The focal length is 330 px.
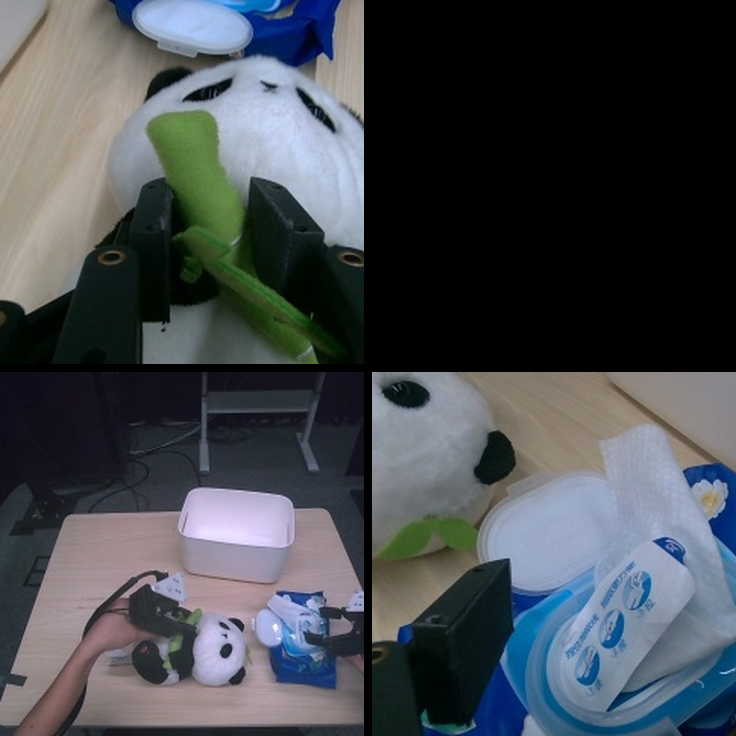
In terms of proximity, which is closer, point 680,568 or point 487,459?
point 680,568

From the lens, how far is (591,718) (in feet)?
0.370

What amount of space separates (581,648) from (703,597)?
5.1 cm

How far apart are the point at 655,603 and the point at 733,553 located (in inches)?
2.44

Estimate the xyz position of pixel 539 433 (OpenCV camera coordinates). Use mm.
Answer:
(-13, -113, 314)

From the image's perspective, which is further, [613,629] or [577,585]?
[577,585]

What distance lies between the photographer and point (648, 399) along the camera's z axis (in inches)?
11.15

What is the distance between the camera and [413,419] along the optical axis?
0.187 metres

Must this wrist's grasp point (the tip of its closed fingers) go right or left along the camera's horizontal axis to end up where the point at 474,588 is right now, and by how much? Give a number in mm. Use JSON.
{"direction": "left", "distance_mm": 42}

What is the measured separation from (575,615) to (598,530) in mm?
50

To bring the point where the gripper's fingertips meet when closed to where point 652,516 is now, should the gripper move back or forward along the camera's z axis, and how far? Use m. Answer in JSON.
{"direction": "forward", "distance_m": 0.024}

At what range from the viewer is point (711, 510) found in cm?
15.6

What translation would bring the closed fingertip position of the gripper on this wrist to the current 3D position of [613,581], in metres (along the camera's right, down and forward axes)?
(0.000, 0.005, 0.018)

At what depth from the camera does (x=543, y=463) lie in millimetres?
284

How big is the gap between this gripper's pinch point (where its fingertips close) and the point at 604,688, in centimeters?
4.1

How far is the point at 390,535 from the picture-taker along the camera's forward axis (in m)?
0.196

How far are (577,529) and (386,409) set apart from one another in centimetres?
11.6

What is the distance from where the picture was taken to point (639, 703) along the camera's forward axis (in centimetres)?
10.6

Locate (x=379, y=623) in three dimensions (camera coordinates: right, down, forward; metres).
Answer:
(-0.106, 0.042, 0.216)

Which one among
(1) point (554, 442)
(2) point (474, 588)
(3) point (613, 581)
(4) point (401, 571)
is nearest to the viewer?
(2) point (474, 588)

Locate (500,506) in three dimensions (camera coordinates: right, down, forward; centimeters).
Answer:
(-2.9, -2.7, 19.0)

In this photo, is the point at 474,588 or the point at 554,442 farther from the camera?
the point at 554,442

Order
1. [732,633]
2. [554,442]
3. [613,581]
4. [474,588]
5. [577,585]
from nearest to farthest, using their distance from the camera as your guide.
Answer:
[474,588] < [732,633] < [613,581] < [577,585] < [554,442]

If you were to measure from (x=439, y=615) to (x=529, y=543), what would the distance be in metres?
0.108

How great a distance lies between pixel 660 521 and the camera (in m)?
0.129

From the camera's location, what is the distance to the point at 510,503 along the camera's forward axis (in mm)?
189

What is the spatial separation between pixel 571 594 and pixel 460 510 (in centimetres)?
9.3
